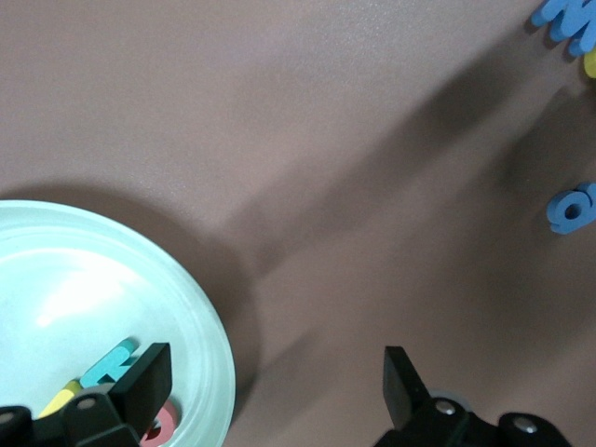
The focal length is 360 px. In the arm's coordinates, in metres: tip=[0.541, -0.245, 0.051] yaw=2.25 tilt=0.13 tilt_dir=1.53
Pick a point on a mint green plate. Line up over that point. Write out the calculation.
Mint green plate: at (88, 284)
Going straight down, the gripper lands at: (274, 313)
Offset right in the image ≈ -0.104 m
Offset up in the image ≈ 0.026 m
Image right, in the arm's axes = (cos(yaw), sin(yaw)) = (cos(2.25), sin(2.25)) = (-0.628, 0.778)
Image up, in the arm's axes = (-sin(yaw), cos(yaw)) = (-0.778, -0.628)
Move = offset right · image right + offset up · image up = -0.104 · (-0.628, 0.778) + 0.026 · (-0.778, -0.628) = (0.045, -0.097) m
Target = tip + move = (0.541, -0.245) + (0.045, -0.097) = (0.586, -0.342) m
Distance to move = √(0.045² + (-0.097)²) = 0.107 m
Lined up before the move (within 0.02 m)? 0.107 ≥ 0.02, so no
